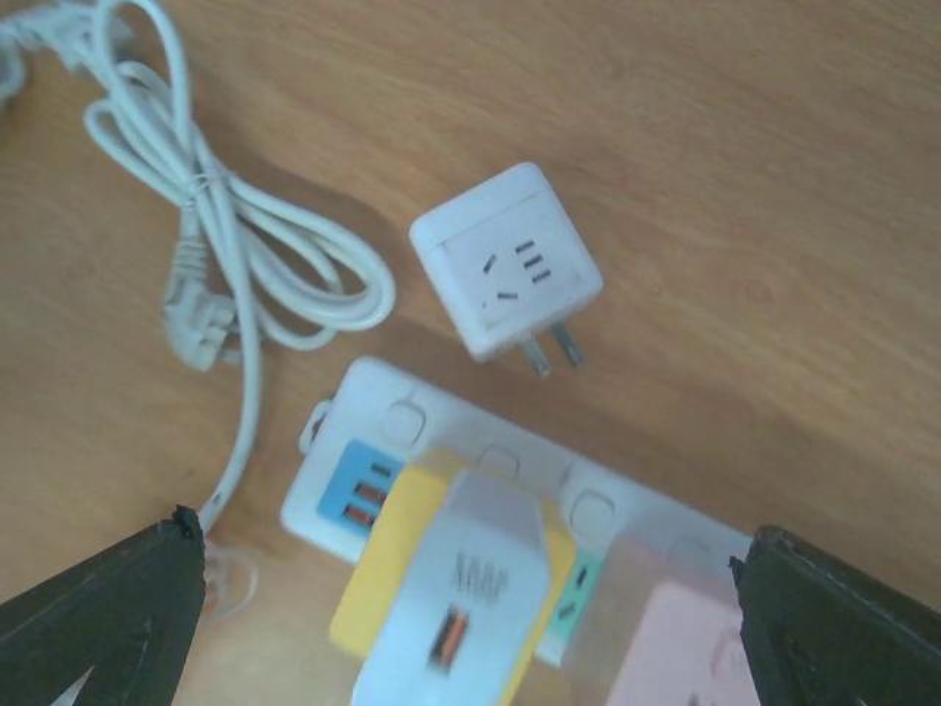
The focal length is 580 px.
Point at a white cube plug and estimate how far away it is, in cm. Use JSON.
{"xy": [503, 284], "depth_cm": 21.2}
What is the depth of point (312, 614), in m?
0.259
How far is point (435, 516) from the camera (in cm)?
12.2
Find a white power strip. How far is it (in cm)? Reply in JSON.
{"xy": [331, 502], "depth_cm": 23.3}
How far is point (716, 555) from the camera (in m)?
0.226
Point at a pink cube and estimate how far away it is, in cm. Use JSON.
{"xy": [662, 619], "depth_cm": 16.8}
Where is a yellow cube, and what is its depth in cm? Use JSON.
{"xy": [375, 575], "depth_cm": 17.1}
